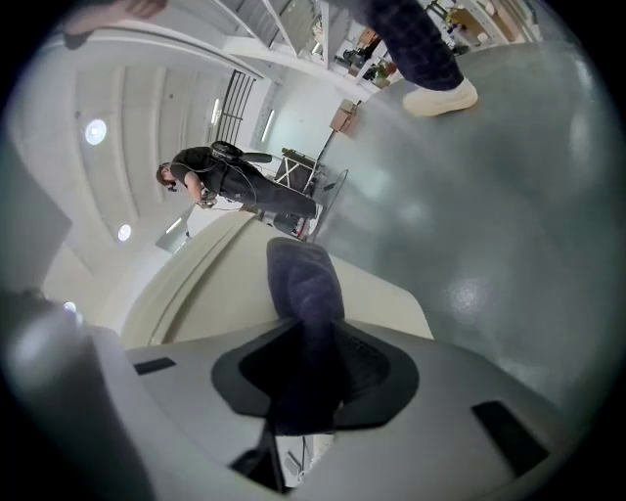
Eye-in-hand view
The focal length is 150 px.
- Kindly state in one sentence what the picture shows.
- The picture shows a fisheye view from a gripper in a bright workspace, with a dark purple, fabric-like item between its jaws and people nearby.
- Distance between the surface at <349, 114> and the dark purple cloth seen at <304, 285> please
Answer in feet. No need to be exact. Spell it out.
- Nine feet
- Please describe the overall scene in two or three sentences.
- A wide-angle fisheye view, turned on its side, shows a bright indoor workspace with white walls, round ceiling lights and a smooth grey floor. A person in dark clothing stands beside a pale cream surface, and the leg of another person in dark patterned trousers is partly visible. In the foreground, a dark purple, fabric-like item lies between the black jaws of a gripper.
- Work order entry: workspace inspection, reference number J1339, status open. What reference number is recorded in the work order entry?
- J1339
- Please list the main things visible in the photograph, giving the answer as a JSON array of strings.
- ["black gripper jaws", "dark purple fabric-like item", "pale cream surface", "person in dark clothing", "leg in dark patterned trousers", "cream shoe", "cardboard box", "shelves with assorted items", "round ceiling lights", "grey floor"]
